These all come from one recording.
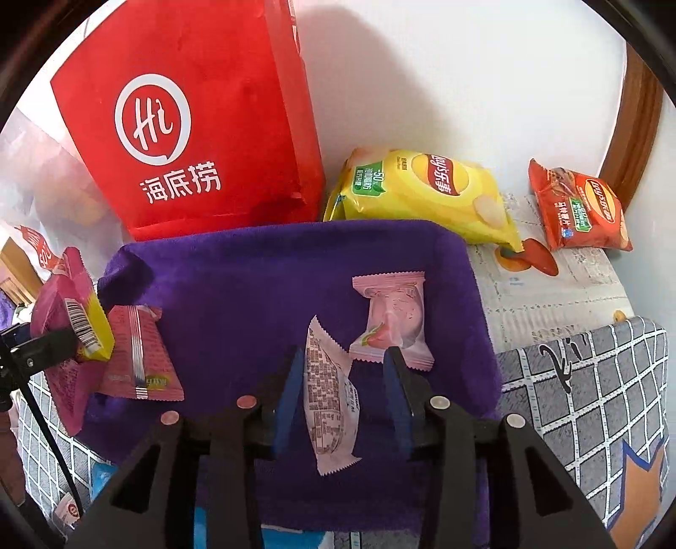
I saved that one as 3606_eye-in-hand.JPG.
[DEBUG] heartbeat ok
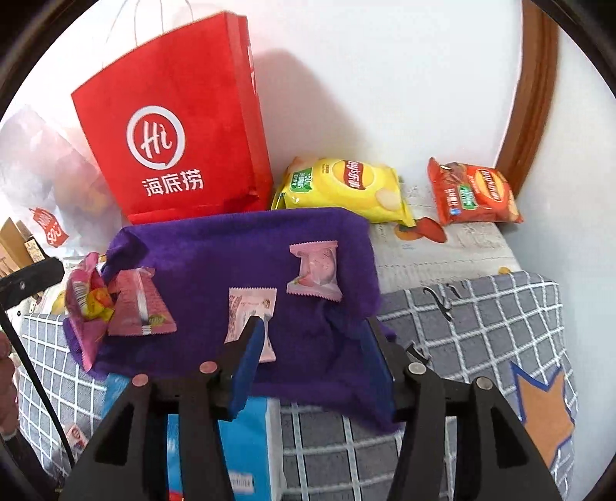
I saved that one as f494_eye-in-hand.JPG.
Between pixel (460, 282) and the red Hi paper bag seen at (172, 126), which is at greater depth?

pixel (460, 282)

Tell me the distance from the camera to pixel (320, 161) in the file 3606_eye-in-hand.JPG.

259 millimetres

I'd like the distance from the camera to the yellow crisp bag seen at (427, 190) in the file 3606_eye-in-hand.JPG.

216 millimetres

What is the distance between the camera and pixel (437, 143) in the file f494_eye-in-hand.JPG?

339 millimetres

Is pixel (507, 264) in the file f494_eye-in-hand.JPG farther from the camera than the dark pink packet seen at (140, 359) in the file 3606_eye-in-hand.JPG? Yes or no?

yes

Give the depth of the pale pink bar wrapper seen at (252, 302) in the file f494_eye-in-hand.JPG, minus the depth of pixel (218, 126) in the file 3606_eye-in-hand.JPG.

81 millimetres

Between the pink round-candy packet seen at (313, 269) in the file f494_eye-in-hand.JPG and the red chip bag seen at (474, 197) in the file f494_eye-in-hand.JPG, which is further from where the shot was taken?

the red chip bag

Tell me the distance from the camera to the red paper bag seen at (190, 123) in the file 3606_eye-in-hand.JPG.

135 millimetres

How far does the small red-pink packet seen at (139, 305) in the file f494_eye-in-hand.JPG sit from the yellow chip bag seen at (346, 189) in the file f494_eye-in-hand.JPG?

287 millimetres

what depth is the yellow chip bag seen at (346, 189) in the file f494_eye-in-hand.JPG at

302 millimetres

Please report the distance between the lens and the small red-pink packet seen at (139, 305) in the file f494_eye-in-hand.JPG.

198 millimetres

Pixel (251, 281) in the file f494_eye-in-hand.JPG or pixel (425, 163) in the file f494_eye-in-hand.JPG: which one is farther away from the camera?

pixel (425, 163) in the file f494_eye-in-hand.JPG

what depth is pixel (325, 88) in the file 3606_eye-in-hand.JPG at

216 millimetres

